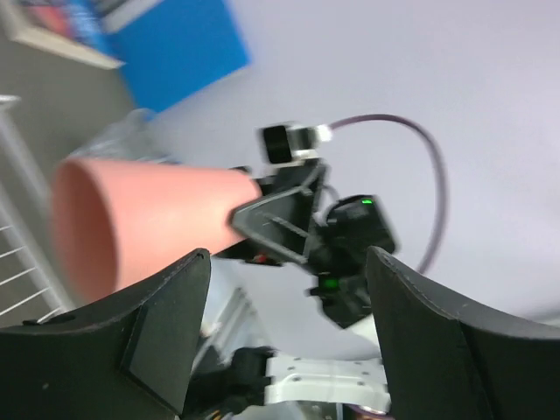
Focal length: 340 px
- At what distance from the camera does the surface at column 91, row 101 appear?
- ~0.620 m
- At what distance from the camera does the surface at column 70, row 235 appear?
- ~0.214 m
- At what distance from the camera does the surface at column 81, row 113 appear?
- ~0.586 m
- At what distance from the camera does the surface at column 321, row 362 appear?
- ~0.557 m
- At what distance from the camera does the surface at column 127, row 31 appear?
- ~0.727 m
